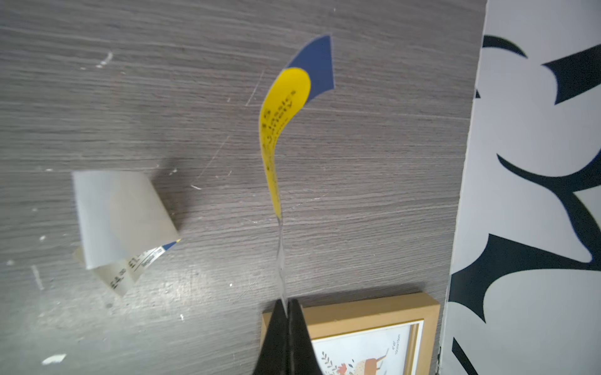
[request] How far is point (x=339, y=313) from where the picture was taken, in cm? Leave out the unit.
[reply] 19.5
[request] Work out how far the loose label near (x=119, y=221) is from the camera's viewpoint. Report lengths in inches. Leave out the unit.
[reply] 4.1
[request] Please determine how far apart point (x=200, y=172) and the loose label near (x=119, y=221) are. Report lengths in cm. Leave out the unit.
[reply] 5.8
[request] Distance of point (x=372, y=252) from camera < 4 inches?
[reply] No.
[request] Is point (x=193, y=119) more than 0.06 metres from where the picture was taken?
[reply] Yes.
